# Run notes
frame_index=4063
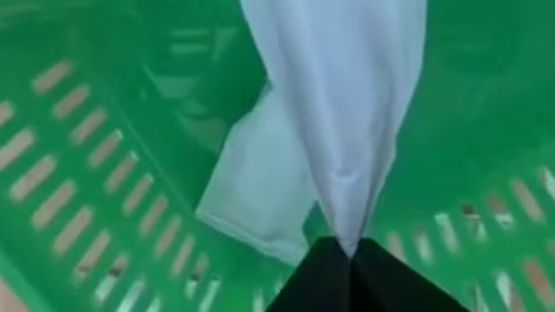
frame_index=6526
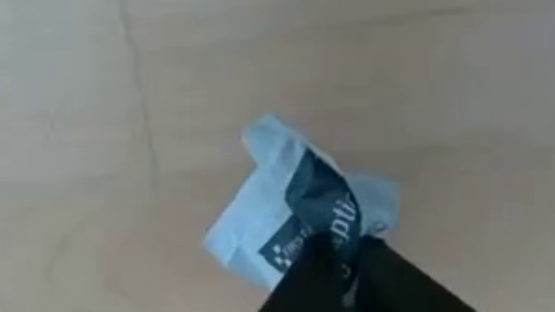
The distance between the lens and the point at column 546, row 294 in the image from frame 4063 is 12.2 cm.
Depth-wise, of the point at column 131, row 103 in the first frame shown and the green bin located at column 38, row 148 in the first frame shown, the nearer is the green bin located at column 38, row 148 in the first frame shown.
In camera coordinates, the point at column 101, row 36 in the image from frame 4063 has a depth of 14.4 cm.
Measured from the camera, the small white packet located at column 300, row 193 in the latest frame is 11.7 cm away.
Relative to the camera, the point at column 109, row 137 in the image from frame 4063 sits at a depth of 14.5 cm.
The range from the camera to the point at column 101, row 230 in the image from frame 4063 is 13.2 cm.
